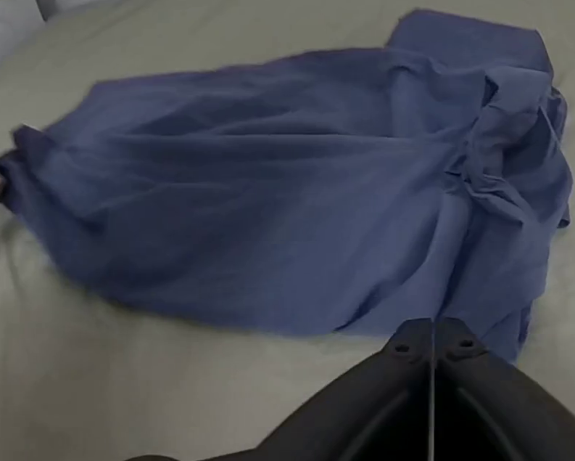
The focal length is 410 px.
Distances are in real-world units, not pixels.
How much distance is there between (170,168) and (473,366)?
0.343 m

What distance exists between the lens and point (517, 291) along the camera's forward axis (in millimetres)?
202

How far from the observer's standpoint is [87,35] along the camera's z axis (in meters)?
0.862

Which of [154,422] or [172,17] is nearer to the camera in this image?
[154,422]

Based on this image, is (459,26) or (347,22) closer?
(459,26)

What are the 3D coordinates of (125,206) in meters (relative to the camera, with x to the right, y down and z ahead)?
(-0.143, -0.015, 0.352)

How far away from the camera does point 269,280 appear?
282 mm

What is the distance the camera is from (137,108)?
1.561 ft

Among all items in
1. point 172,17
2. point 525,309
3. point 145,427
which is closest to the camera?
point 525,309

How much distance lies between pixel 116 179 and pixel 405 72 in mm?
298

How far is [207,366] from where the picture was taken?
26.1 centimetres

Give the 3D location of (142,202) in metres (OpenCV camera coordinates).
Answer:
(-0.125, -0.019, 0.348)

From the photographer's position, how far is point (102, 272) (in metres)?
0.328

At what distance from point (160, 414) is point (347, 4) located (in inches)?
24.06

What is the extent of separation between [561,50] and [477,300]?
0.356 meters

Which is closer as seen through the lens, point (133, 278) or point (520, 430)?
point (520, 430)

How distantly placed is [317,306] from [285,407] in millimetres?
65

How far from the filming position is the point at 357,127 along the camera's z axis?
0.350 m

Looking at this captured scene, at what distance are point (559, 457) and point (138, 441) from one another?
25.0cm

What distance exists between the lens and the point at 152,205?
1.127 feet

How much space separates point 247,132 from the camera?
1.258 feet

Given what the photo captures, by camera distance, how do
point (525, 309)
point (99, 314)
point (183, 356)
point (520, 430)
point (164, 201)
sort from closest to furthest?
1. point (520, 430)
2. point (525, 309)
3. point (183, 356)
4. point (99, 314)
5. point (164, 201)

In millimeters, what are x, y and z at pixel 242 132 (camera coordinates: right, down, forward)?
(-45, -89, 386)
